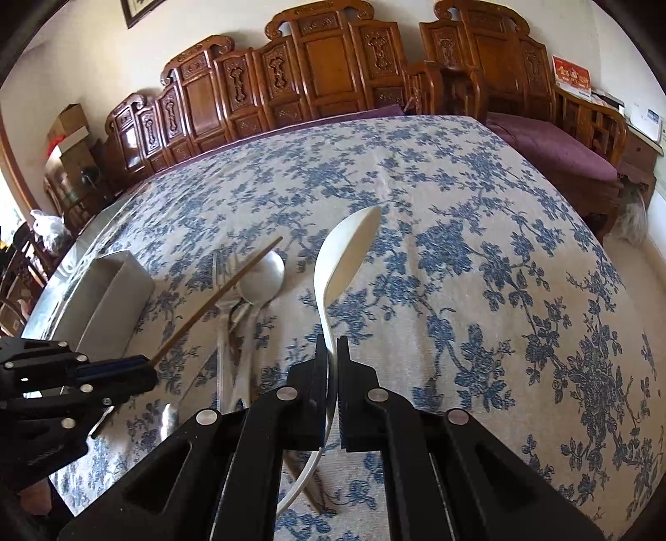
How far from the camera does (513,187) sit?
0.242m

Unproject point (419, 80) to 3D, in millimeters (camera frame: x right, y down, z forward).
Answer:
(279, -633, 592)

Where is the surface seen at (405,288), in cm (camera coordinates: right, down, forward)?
(5.4, 0.5, 18.4)

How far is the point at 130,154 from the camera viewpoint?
122.7 cm

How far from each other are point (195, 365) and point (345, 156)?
35.0cm

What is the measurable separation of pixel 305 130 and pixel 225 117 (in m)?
0.898

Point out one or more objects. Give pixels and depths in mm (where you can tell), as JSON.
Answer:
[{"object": "white ceramic spoon", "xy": [346, 250], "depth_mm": 117}, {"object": "blue floral cloth", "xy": [479, 258], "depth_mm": 187}, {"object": "purple-cushioned bench", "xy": [550, 146]}]

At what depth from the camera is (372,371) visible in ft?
0.315

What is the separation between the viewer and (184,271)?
261 mm

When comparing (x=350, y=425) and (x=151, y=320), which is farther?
(x=151, y=320)

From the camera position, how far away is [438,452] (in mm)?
62

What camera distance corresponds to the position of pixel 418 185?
274mm

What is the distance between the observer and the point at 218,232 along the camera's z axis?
0.297 meters

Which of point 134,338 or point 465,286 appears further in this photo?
point 134,338

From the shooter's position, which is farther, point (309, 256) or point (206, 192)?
point (206, 192)

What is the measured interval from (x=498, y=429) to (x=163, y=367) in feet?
0.830

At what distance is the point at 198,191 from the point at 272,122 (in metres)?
0.892

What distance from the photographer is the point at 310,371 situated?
0.093 meters
